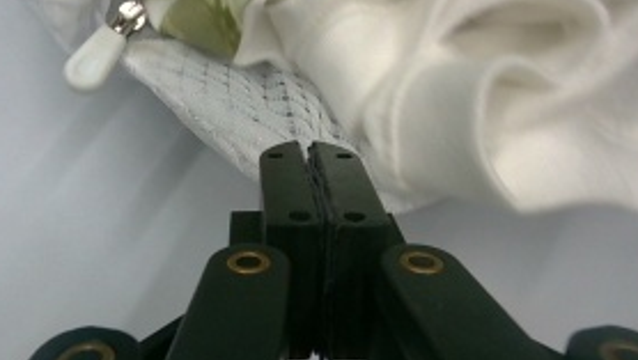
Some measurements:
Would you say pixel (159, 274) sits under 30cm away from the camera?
Yes
